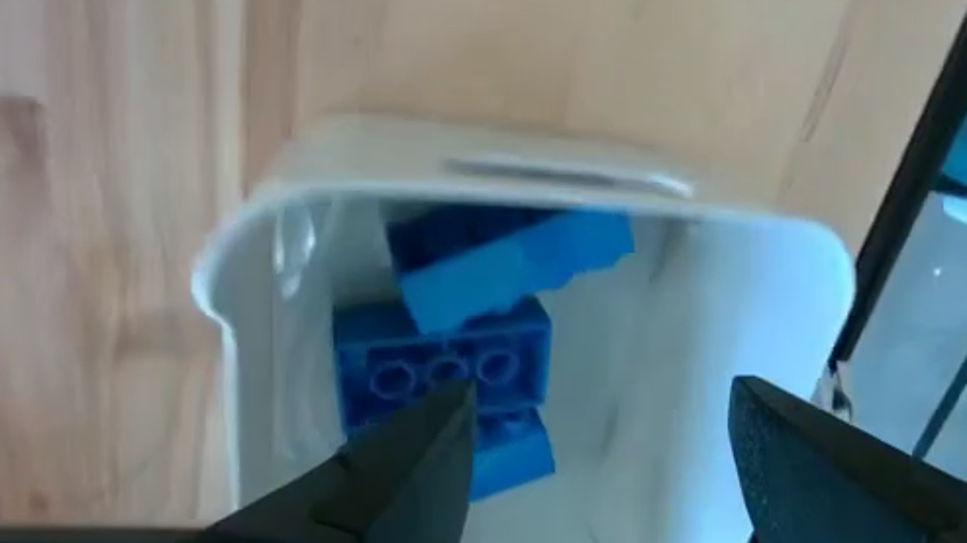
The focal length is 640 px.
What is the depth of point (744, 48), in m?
0.212
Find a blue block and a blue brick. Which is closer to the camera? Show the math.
Blue block: pixel (397, 361), depth ≈ 18.6 cm
Blue brick: pixel (514, 459), depth ≈ 22.4 cm
Compare the depths: 18.6 < 22.4
Answer: blue block
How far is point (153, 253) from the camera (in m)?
0.187
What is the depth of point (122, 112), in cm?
16.6
